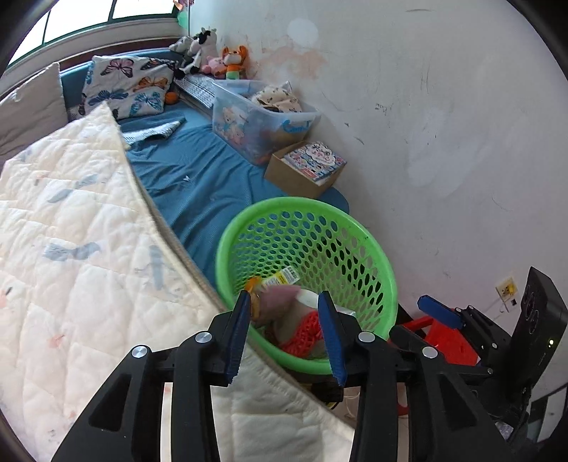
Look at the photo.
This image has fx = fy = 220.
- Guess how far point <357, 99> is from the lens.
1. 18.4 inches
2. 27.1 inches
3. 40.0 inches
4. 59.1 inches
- 2.
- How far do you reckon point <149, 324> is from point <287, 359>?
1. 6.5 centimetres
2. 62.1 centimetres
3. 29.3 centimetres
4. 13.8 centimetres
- 4.
